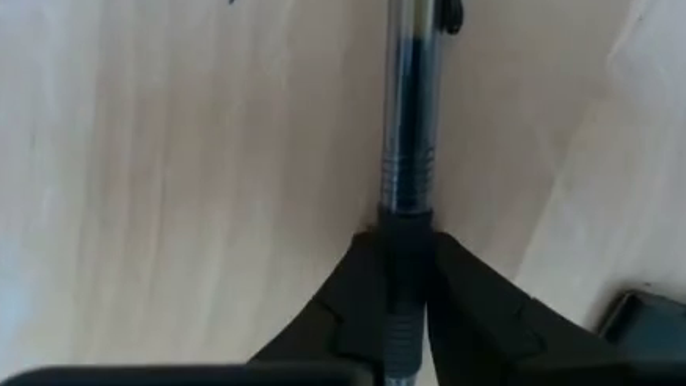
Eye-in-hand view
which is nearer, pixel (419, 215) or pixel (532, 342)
It's pixel (532, 342).
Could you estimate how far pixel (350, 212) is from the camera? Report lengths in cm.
Around 8.9 centimetres.
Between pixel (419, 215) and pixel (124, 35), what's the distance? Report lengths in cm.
~5.5 centimetres
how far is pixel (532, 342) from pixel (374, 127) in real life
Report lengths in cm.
Around 3.8 centimetres, point to point.
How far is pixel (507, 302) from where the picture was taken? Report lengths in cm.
7.4 centimetres or so.
